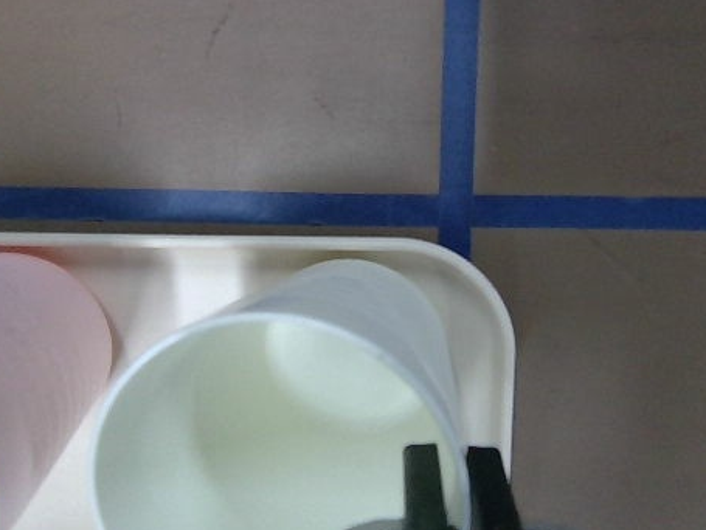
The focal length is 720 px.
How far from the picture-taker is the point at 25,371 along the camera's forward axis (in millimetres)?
175

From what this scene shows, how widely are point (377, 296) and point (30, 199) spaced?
11.1cm

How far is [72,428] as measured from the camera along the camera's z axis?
0.202 meters

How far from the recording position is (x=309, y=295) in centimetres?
18.3

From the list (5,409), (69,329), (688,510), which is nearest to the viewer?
(5,409)

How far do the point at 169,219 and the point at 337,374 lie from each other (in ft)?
0.228

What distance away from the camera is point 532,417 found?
227mm

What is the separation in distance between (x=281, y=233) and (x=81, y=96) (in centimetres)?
7.0

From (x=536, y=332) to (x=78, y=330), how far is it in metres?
0.133

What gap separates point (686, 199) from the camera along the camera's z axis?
20.4 cm

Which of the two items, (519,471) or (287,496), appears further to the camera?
(519,471)

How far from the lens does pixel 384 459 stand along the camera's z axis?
0.219m

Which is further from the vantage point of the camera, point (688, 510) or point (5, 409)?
point (688, 510)

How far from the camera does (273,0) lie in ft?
0.661

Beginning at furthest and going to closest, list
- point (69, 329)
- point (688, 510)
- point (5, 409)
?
point (688, 510), point (69, 329), point (5, 409)

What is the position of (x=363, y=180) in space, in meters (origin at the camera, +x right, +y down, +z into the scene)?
(0.003, -0.025, 0.212)

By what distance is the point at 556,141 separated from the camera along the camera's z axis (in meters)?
0.204

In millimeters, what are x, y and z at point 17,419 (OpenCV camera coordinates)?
(-74, 34, 167)

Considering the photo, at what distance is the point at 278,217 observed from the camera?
218 millimetres

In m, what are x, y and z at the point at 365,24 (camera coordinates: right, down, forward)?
(0.003, -0.068, 0.201)

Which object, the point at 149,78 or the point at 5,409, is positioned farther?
the point at 149,78

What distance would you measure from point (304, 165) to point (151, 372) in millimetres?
78

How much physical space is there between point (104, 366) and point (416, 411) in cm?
9.5
